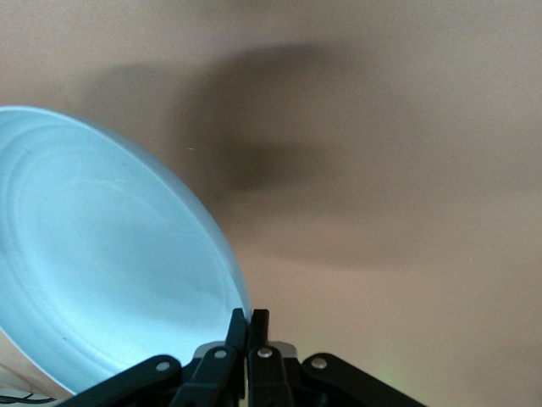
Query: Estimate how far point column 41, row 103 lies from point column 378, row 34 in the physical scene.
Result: 287 mm.
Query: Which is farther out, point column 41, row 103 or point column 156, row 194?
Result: Point column 41, row 103.
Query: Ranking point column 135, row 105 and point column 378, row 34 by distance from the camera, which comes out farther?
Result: Point column 135, row 105.
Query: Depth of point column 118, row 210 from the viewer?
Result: 175 mm.
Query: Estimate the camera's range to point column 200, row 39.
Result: 225 mm.
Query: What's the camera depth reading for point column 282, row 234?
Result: 321 mm.
